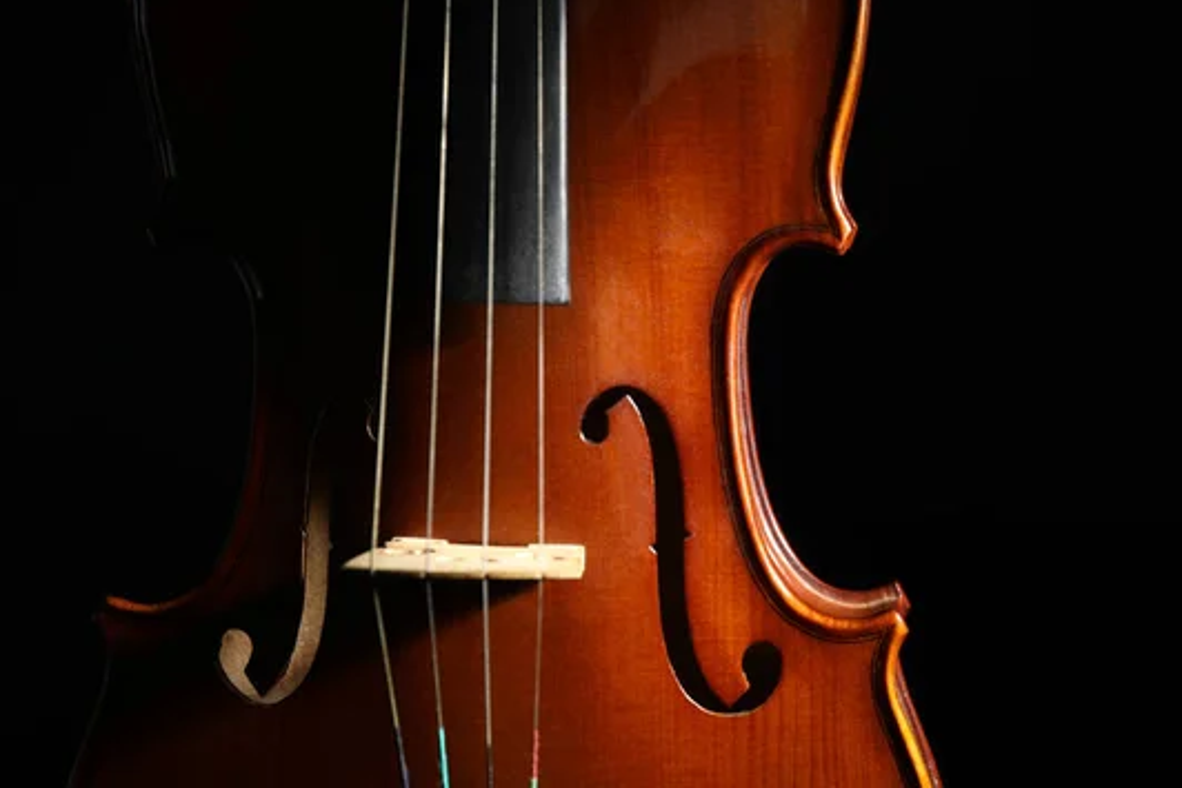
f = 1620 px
**Question:** what is distance of the violin bridge seen at (474, 560) to the camera
Use cm.
**Answer:** Close to 29.6 centimetres.

